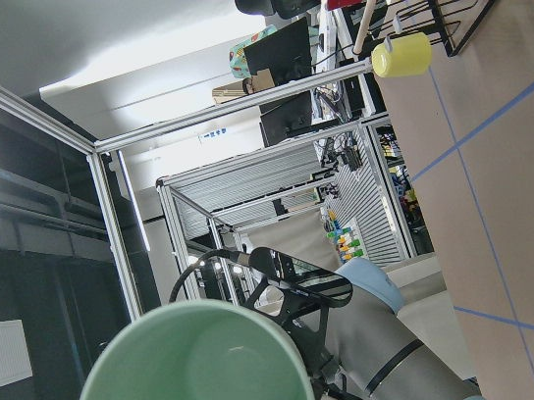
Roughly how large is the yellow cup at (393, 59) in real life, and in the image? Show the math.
Real size ≈ 10.2 cm
Endpoints: (373, 64), (431, 50)
Size in the image = √((431 - 373)² + (64 - 50)²) = 60 px
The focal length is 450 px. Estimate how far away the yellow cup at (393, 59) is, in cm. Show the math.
Distance = focal length × real size / size in the image = 450 × 10.2 / 60 = 76.5 cm
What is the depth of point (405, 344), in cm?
43.9
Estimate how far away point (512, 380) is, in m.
1.09
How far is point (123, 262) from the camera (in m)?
1.42
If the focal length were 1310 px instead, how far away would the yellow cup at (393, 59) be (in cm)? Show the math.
Distance = focal length × real size / size in the image = 1310 × 10.2 / 60 = 222.7 cm
